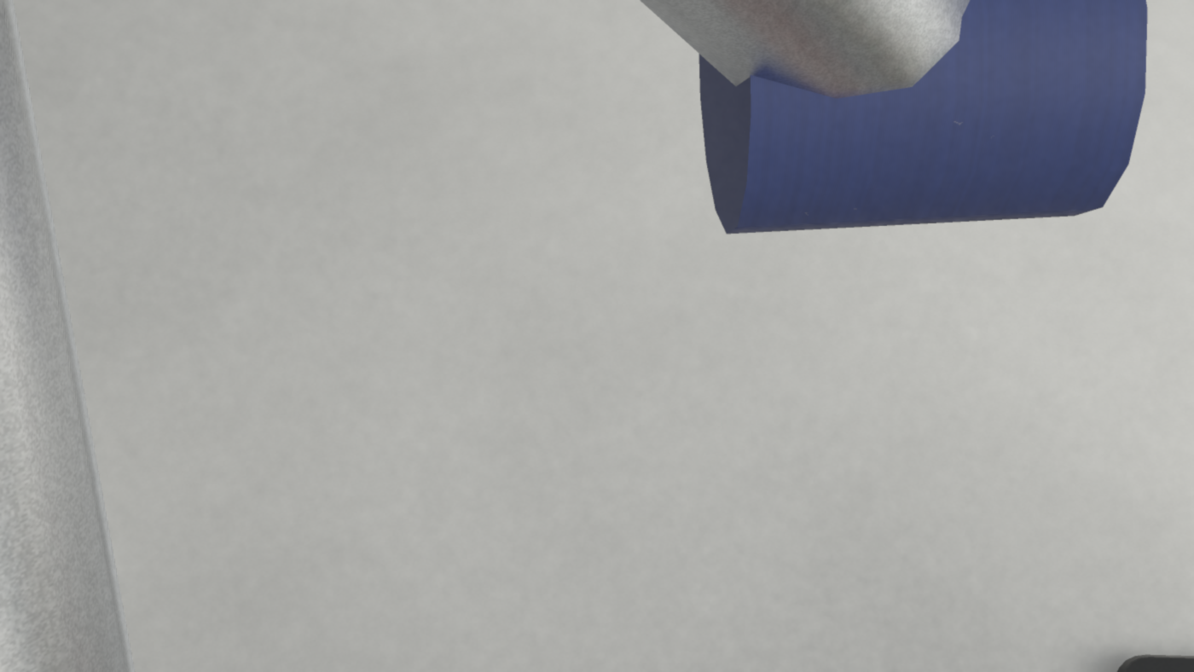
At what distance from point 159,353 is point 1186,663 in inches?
13.11

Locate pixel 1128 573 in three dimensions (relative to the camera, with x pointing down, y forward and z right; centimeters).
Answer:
(7.1, 45.4, 15.9)

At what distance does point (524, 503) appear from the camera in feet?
1.537

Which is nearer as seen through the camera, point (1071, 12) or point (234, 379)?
point (1071, 12)

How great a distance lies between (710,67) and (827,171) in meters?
0.044

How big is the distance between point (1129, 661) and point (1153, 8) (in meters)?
0.322

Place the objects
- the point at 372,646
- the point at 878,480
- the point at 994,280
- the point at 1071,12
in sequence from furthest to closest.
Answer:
1. the point at 994,280
2. the point at 878,480
3. the point at 372,646
4. the point at 1071,12

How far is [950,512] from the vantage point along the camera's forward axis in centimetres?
46.8

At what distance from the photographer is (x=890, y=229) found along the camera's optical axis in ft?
1.800

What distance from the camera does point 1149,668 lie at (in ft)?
1.392

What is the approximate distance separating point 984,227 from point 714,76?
0.972 feet

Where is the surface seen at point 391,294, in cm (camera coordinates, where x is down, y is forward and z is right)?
(-1.4, 52.5, -7.1)

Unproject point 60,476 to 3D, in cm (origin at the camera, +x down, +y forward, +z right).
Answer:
(1.5, 16.2, -5.7)

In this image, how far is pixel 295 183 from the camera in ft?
1.841

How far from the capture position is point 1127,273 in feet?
1.758

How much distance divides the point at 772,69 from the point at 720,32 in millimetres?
12

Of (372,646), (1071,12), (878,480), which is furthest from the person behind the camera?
(878,480)

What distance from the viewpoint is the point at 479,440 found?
484mm

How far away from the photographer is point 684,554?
1.499 ft

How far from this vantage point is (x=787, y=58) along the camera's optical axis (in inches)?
9.18

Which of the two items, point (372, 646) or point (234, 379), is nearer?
point (372, 646)

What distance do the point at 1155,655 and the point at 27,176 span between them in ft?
1.198
